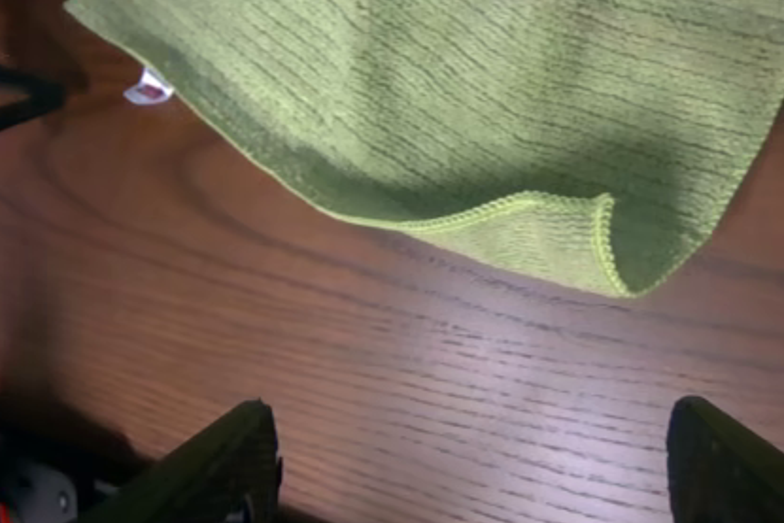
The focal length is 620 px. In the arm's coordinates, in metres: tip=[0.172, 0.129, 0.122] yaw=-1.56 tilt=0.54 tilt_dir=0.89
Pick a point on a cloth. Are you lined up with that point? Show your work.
Cloth: pixel (494, 55)
Going straight down, the gripper lands at: (626, 286)
Gap right in the image ≈ -0.050 m
Gap up in the image ≈ 0.084 m
Image right, in the arm's axes = (cos(yaw), sin(yaw)) = (cos(-1.56), sin(-1.56)) = (0.011, -1.000)
Image up, in the arm's axes = (-sin(yaw), cos(yaw)) = (1.000, 0.011)
Move = gap right × image right + gap up × image up = -0.050 × (0.011, -1.000) + 0.084 × (1.000, 0.011) = (0.083, 0.051) m
New position = tip + move = (0.172, 0.129) + (0.083, 0.051) = (0.255, 0.180) m
Distance to move = √(0.083² + 0.051²) = 0.097 m
Lined up (within 0.02 m)? 0.097 ≥ 0.02, so no
